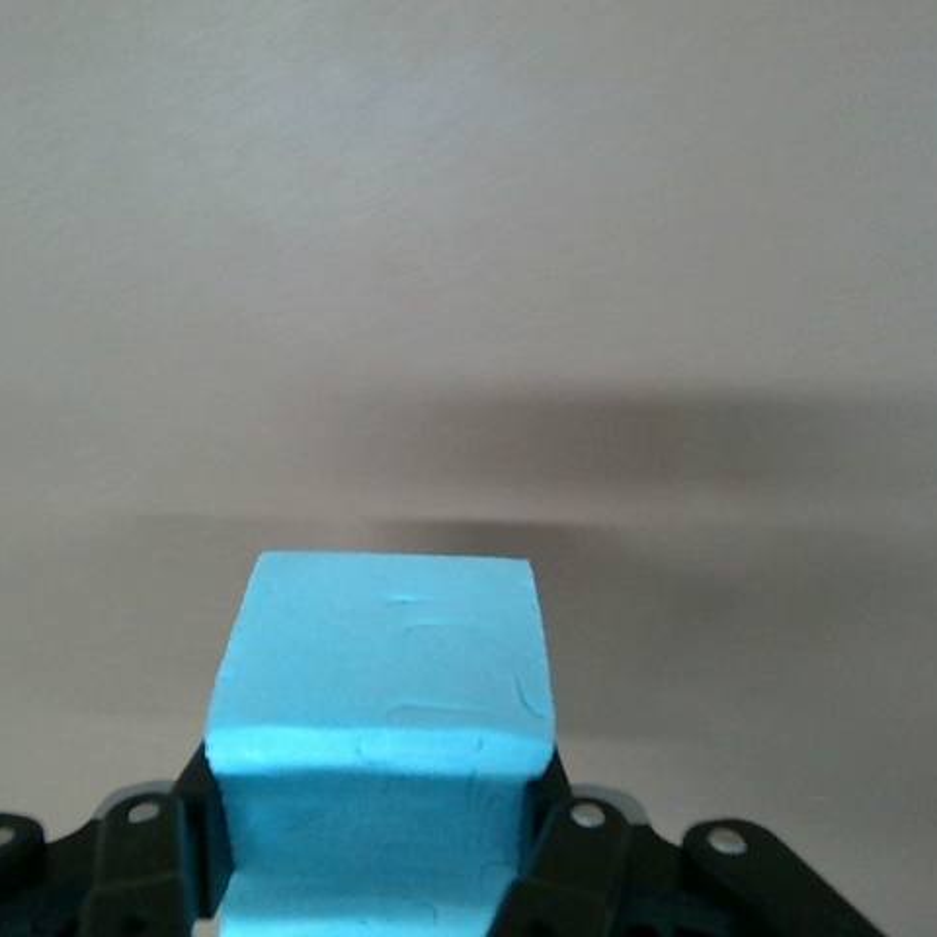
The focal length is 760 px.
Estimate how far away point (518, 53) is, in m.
0.223
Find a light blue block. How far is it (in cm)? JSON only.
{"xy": [379, 736], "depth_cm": 12.1}
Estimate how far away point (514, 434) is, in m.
0.252
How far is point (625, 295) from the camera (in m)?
0.238
